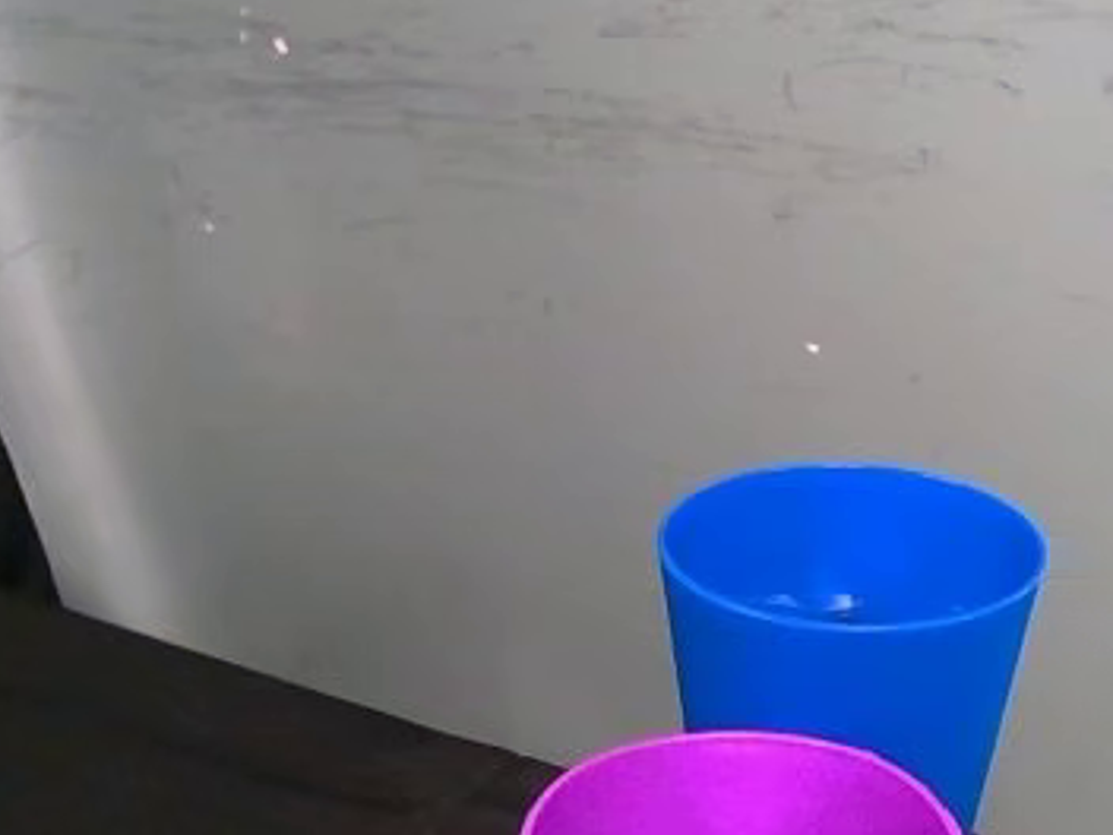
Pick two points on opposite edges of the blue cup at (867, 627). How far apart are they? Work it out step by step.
Physical span ≈ 5.7 cm
Opposite edges: (663, 571), (1013, 667)
Span in pixels = √((1013 − 663)² + (667 − 571)²) = 363 px
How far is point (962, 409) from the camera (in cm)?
62.0
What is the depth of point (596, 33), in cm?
61.7
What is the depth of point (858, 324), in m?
0.626
